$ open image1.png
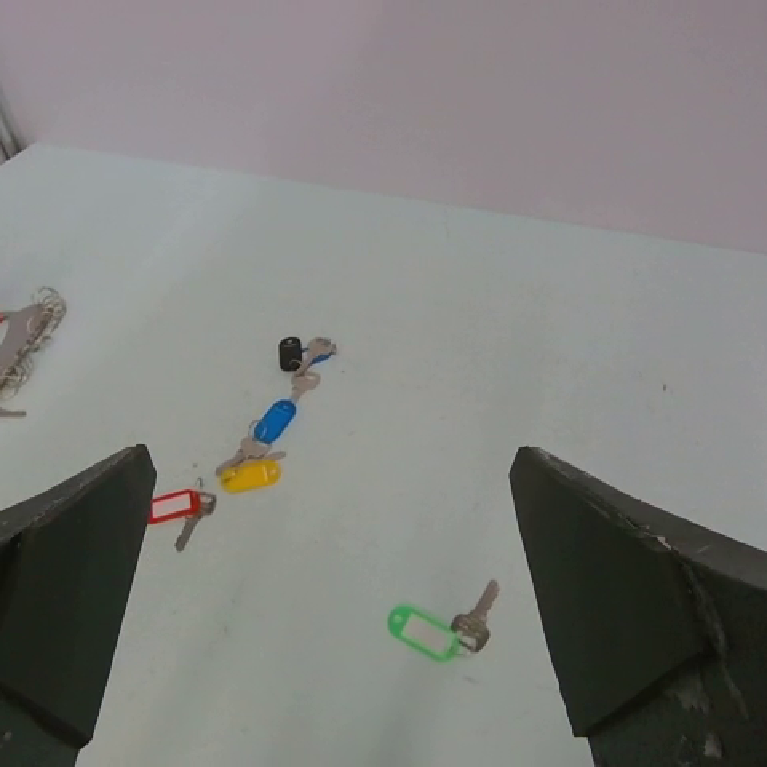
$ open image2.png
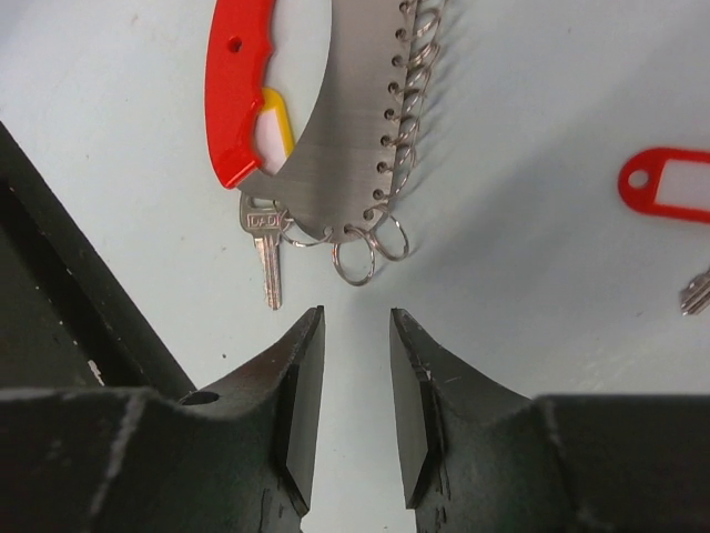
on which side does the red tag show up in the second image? Right
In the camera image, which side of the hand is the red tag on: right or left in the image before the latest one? Left
